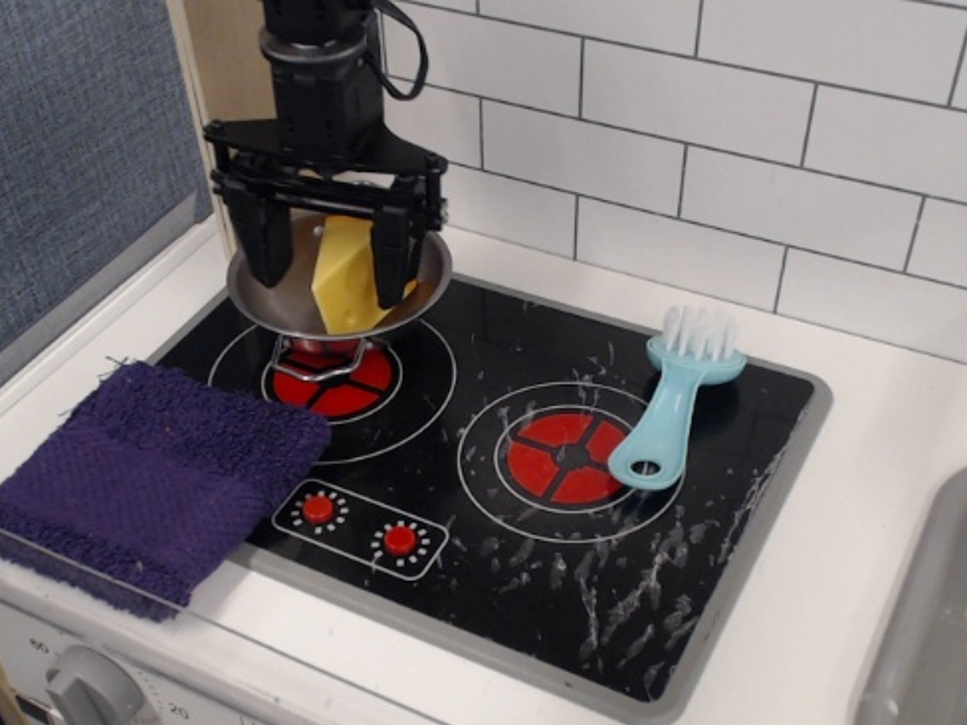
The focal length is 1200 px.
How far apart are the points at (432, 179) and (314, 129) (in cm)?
5.0
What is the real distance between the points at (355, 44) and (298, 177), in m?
0.071
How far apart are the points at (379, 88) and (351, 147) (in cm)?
3.6
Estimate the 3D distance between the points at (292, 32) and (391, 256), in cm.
9.5
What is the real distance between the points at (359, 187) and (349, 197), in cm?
0.7
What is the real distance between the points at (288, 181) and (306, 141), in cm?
3.1
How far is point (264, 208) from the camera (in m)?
0.504
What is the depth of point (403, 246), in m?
0.490
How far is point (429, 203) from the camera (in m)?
0.486
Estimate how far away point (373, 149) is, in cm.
48.2
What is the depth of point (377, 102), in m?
0.495
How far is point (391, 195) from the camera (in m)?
0.484
